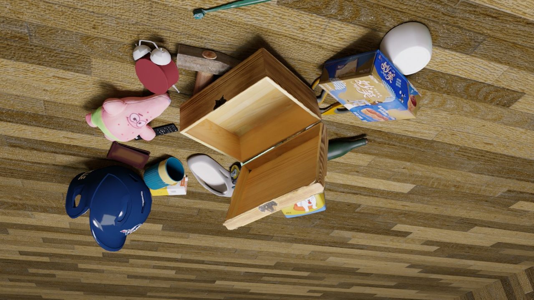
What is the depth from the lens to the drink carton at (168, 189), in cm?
131.7
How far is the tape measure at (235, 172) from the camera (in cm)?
126.8
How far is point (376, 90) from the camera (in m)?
0.894
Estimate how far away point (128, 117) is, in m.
0.960
